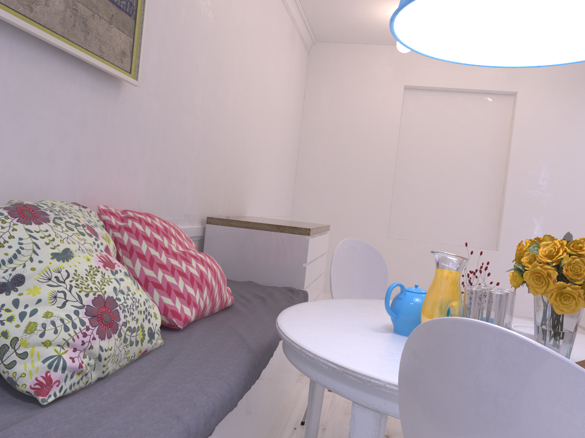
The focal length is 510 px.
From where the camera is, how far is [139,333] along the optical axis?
141cm

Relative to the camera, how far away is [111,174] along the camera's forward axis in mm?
2104

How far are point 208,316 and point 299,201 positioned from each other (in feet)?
13.4

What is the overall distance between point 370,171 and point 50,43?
465cm

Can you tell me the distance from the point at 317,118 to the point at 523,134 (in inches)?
90.6

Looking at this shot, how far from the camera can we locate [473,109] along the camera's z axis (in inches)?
229

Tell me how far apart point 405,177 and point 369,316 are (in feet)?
14.7

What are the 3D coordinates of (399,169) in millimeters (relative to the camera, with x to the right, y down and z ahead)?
(1260, -585, 5993)

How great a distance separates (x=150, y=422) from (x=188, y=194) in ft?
6.42

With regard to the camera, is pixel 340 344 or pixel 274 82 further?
pixel 274 82

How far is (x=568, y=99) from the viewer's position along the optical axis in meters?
5.51

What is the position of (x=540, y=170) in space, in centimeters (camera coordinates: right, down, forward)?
(273, -54, 557)

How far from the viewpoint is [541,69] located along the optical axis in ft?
18.2

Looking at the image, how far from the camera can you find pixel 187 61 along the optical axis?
272 cm

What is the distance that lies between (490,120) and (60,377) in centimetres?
564

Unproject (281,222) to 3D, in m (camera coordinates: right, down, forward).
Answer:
(-0.07, 0.02, 3.56)

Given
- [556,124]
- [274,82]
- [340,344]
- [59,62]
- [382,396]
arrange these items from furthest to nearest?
[556,124] > [274,82] > [59,62] > [340,344] > [382,396]

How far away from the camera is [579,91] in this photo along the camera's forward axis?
549cm

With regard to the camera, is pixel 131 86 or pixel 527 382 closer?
pixel 527 382

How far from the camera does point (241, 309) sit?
7.29 feet

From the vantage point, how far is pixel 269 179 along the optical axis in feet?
15.8

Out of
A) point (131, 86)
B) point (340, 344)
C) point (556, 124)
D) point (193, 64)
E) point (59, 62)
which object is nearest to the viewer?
point (340, 344)

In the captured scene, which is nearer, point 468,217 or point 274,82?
point 274,82
